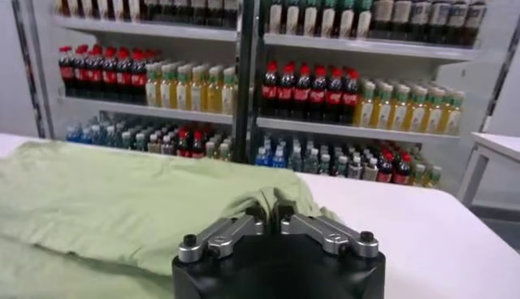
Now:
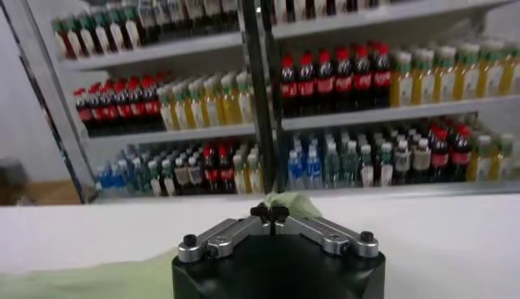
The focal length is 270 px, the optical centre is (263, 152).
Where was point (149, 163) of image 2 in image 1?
[123, 133]
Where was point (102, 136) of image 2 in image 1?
[80, 97]
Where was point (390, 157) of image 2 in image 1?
[345, 168]
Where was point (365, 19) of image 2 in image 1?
[344, 45]
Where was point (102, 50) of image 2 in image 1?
[99, 15]
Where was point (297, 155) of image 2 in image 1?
[265, 152]
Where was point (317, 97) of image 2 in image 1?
[292, 103]
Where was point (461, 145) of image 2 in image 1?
[402, 168]
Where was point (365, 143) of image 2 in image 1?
[326, 152]
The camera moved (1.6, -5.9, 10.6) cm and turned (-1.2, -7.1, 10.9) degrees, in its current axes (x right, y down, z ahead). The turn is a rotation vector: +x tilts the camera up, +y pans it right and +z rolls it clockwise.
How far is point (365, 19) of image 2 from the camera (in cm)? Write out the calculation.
In image 1: (344, 45)
Lens distortion: small
Without the rotation = (344, 45) rotated by (1.2, 7.1, -10.9) degrees = (359, 16)
Parallax in x = 359 - 365 = -6 px, too small to triangulate
Depth ≈ 95.4 cm
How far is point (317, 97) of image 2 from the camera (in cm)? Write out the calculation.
In image 1: (292, 103)
Lens distortion: small
Without the rotation = (292, 103) rotated by (1.2, 7.1, -10.9) degrees = (316, 88)
Parallax in y = 88 - 97 = -9 px, too small to triangulate
Depth ≈ 108.8 cm
